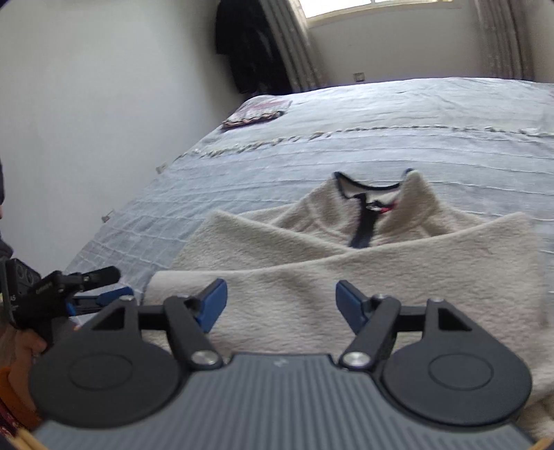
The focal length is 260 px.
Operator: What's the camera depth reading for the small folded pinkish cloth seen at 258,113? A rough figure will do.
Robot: Its depth is about 110 cm.
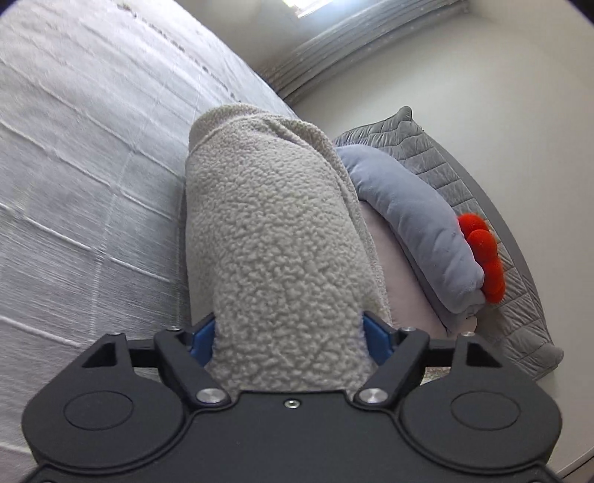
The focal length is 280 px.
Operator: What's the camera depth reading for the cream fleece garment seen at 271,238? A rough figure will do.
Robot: Its depth is about 14 cm.
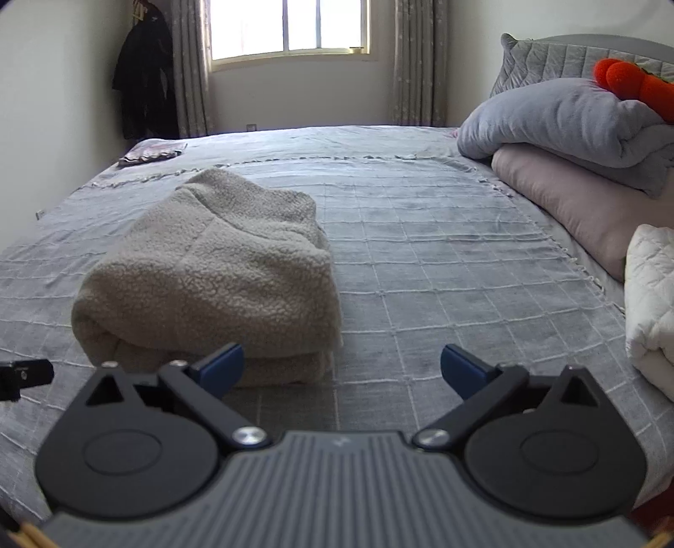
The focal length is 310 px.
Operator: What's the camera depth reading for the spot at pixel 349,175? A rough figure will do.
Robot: Its depth is about 81 cm.
